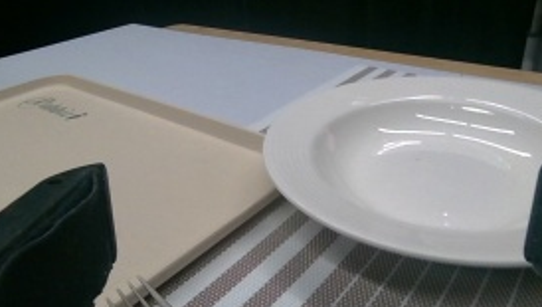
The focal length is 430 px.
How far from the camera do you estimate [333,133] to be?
294mm

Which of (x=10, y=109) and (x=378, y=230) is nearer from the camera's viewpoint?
(x=378, y=230)

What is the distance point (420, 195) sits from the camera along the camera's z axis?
251 millimetres

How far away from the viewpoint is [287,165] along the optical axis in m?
0.242

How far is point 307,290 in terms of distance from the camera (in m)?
0.204

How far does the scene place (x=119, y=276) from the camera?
0.720ft

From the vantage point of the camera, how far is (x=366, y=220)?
19.9 centimetres

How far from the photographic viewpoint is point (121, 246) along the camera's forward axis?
0.240 meters

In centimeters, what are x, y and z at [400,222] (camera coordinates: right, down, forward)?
(6.1, 3.2, 20.1)

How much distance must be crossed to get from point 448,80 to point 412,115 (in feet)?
0.156

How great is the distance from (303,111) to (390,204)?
0.096 m

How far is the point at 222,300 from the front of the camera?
0.668 feet

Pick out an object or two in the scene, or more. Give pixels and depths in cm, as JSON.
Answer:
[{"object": "plate", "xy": [455, 159], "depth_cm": 28.0}]

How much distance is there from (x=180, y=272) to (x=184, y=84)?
0.976 feet

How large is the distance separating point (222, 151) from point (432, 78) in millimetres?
175

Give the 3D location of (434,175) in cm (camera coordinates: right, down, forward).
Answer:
(10.3, 1.4, 26.8)

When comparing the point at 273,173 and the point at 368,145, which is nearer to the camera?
the point at 273,173

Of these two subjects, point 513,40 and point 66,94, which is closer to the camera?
point 66,94
